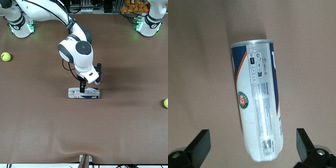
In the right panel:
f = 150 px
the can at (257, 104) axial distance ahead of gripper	8.6 centimetres
